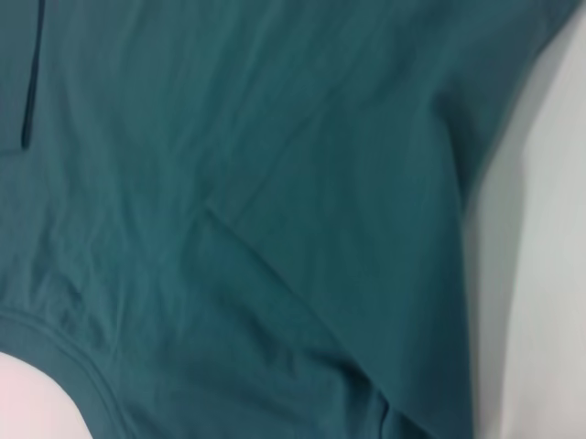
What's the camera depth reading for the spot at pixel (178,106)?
The spot at pixel (178,106) is at a depth of 0.318 m.
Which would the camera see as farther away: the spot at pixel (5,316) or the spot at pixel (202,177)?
Between the spot at pixel (5,316) and the spot at pixel (202,177), the one lying at greater depth is the spot at pixel (5,316).
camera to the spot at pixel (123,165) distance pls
Judging by eye, the spot at pixel (123,165) is 0.332 m from the camera.
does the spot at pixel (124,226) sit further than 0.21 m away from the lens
Yes.
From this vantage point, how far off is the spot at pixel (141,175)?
Looking through the camera, the spot at pixel (141,175) is about 0.322 m away.
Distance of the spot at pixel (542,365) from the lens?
The depth of the spot at pixel (542,365) is 0.203 m.
